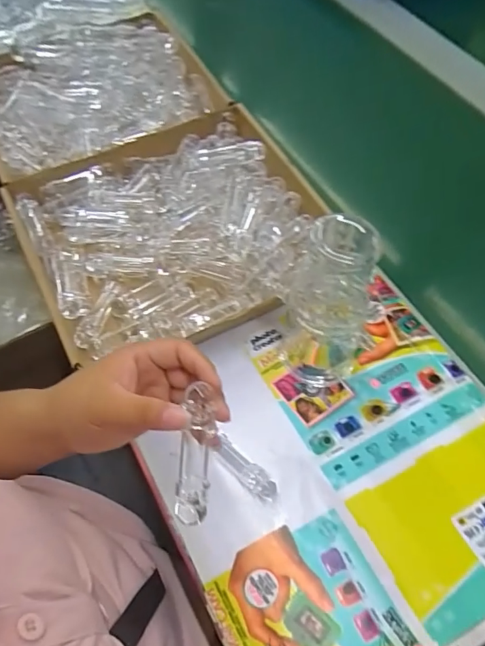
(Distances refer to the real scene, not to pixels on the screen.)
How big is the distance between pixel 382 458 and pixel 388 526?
6.2 centimetres

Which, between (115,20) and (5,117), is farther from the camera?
(115,20)

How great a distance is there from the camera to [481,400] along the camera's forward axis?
0.455 meters

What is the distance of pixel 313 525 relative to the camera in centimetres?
39.1

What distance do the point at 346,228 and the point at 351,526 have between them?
0.252 meters

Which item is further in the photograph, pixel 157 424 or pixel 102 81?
pixel 102 81

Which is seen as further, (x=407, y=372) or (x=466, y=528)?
(x=407, y=372)

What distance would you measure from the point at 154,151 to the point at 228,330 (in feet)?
0.859

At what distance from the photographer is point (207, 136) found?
0.589 metres

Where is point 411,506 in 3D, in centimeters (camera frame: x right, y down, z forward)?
(15.1, 16.9, 39.9)

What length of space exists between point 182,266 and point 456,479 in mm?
350

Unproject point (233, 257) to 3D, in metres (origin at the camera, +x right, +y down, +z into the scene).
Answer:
(-0.010, -0.066, 0.525)

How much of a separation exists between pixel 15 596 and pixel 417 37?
3.110ft

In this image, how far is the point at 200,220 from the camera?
21.42 inches

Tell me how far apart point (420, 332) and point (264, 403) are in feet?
0.613

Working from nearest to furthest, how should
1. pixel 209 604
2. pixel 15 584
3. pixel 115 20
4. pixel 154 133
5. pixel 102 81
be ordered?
pixel 15 584 < pixel 209 604 < pixel 154 133 < pixel 102 81 < pixel 115 20

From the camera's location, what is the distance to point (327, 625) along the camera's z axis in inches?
13.71

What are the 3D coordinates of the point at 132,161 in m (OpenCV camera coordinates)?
(-0.137, -0.192, 0.600)

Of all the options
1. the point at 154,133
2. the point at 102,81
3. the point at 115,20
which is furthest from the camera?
the point at 115,20

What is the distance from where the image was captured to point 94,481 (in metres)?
0.486

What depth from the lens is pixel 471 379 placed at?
18.52 inches

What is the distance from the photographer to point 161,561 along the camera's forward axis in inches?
18.90

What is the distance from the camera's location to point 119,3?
763 mm
